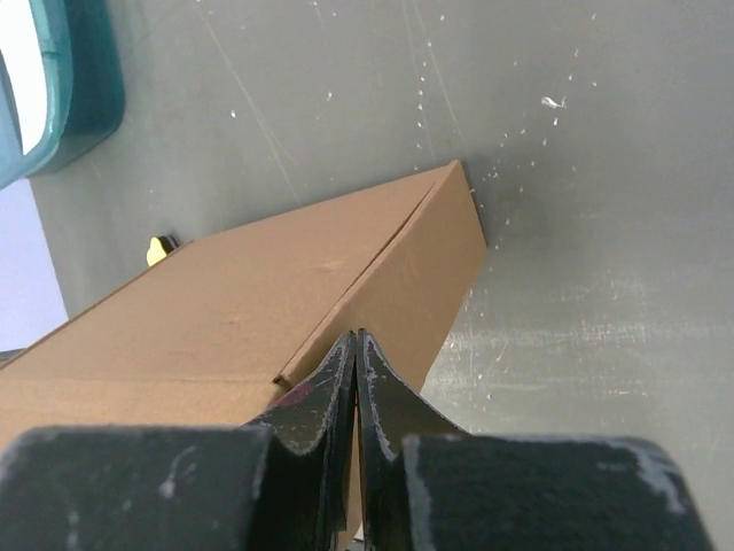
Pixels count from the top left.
the spot at pixel <154, 141>-the spot at pixel <294, 287> closer to camera	spot at pixel <294, 287>
true distance the spot at pixel <154, 141> to the spot at pixel <9, 132> (cm)	36.2
the spot at pixel <65, 319>/the spot at pixel <487, 146> closer to camera	spot at pixel <487, 146>
further back: the spot at pixel <313, 142> or the spot at pixel <9, 132>	spot at pixel <9, 132>
true distance the spot at pixel <313, 142> to the spot at pixel <315, 25> (cm)	8.3
distance camera to the spot at pixel <315, 25> (cm)	32.8
